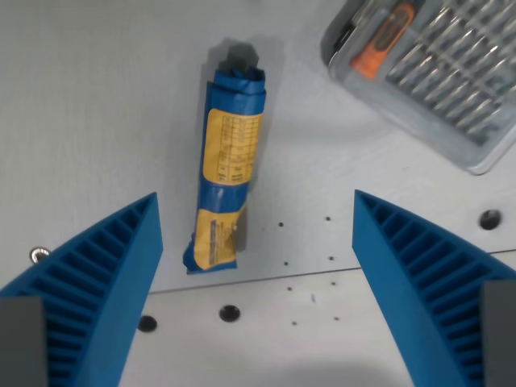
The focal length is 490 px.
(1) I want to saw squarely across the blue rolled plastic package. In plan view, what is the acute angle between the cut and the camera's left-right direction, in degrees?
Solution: 12
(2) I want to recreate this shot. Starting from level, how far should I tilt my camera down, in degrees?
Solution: 65
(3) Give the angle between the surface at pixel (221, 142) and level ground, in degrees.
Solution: 15
